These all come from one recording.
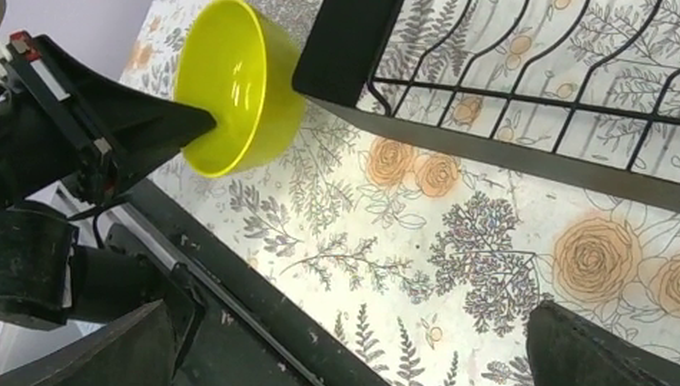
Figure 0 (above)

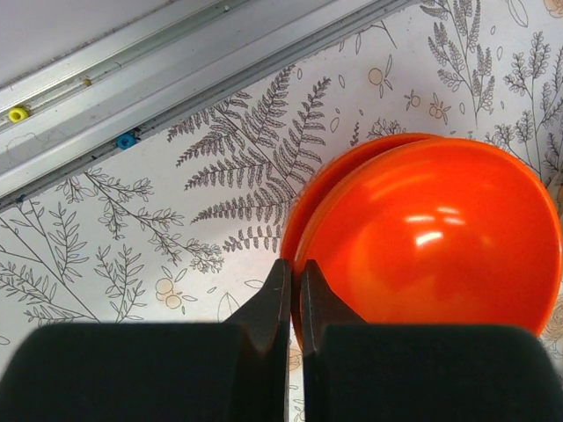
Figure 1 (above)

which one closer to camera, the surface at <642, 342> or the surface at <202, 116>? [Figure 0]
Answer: The surface at <642, 342> sits closer.
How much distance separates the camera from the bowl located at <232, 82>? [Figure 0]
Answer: Somewhere near 44 centimeters.
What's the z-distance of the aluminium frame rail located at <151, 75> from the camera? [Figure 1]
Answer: Estimated at 20 centimeters.
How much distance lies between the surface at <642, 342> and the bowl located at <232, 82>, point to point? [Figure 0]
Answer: Estimated: 31 centimeters.
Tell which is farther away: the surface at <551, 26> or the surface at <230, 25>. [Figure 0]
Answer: Looks like the surface at <230, 25>.
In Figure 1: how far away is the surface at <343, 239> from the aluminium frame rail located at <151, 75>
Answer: That's roughly 13 centimeters.
